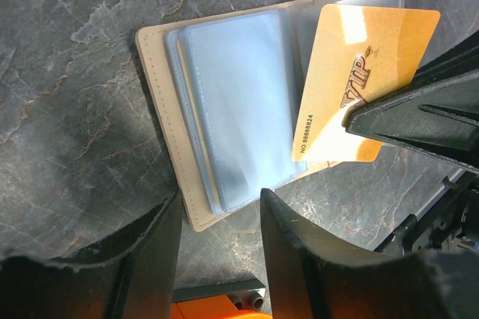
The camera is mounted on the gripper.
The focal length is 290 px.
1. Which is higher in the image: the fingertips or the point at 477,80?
The point at 477,80
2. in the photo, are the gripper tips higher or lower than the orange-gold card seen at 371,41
Lower
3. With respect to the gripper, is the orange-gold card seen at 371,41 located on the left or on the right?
right
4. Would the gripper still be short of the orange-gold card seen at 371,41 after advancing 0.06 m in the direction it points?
No
